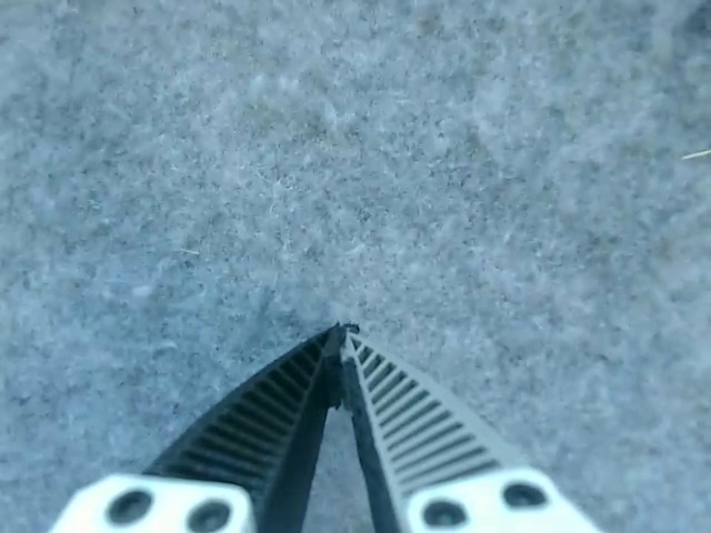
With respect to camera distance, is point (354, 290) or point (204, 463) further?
point (354, 290)

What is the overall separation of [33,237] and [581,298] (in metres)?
0.16

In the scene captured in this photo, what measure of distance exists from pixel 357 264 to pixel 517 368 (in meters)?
0.05

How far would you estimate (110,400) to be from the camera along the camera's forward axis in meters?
0.14

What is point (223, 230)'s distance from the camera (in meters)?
0.14

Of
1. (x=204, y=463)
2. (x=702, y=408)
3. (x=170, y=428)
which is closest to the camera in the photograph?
(x=204, y=463)

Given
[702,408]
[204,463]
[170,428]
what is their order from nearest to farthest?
[204,463] < [702,408] < [170,428]

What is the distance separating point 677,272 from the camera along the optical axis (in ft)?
0.41

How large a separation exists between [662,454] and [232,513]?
0.10m

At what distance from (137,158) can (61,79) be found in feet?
0.12

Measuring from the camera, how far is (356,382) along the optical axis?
11.0 cm

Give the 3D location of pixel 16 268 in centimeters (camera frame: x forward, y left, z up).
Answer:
(15.4, 10.3, 0.0)

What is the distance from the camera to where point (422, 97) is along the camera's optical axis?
0.14 metres

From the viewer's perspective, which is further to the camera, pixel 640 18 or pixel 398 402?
pixel 640 18

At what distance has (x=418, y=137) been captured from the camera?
13.7 cm

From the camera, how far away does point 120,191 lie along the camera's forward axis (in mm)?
150

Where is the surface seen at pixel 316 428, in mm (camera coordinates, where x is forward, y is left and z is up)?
(112, 9, -36)

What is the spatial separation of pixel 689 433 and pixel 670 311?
0.03 m

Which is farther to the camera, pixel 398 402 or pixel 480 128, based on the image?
pixel 480 128

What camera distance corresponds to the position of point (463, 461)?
8.1 centimetres

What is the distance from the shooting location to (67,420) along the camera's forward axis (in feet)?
0.48

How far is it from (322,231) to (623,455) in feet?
0.31

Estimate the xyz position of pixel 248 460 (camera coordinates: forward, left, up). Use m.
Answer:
(0.086, 0.018, -0.033)
